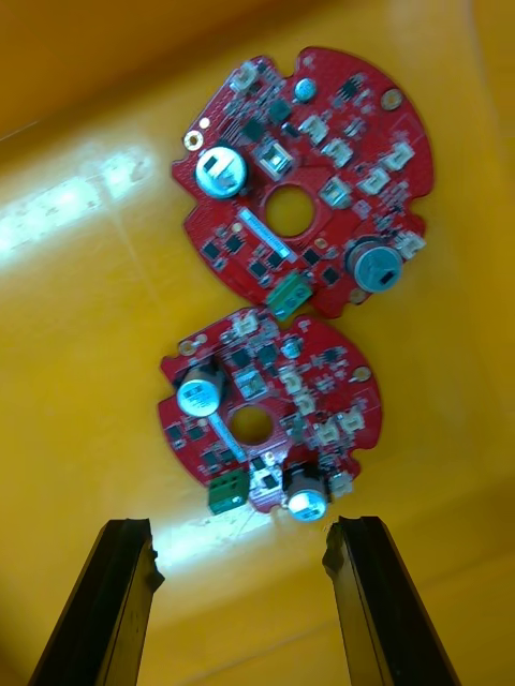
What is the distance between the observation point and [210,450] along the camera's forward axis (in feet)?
0.60

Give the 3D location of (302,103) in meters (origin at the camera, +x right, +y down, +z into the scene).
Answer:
(0.019, -0.078, 0.143)

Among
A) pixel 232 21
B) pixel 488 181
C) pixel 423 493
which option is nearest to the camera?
pixel 232 21

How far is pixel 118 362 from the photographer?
0.567ft

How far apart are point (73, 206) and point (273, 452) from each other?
0.417ft

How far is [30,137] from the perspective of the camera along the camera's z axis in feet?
0.49

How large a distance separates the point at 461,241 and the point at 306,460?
0.11 m

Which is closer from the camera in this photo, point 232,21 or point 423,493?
point 232,21

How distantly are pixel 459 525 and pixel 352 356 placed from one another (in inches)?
4.47

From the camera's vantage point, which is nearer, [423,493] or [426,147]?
[426,147]

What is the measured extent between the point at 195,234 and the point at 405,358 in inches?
4.01

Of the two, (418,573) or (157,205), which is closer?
(157,205)

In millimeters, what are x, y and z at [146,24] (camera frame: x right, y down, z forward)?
(-31, -96, 129)

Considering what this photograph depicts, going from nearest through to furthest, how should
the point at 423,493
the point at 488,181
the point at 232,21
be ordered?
the point at 232,21 < the point at 488,181 < the point at 423,493

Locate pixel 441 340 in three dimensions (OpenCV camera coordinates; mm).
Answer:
(83, 3, 179)

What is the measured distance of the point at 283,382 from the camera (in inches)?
6.41

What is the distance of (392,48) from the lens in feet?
0.49

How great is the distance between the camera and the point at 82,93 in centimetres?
14.3

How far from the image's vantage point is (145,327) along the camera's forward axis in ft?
0.56

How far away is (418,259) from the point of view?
16.9 centimetres

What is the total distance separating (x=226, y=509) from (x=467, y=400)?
0.12 meters

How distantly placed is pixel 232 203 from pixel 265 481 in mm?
118

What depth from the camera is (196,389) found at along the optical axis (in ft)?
0.51
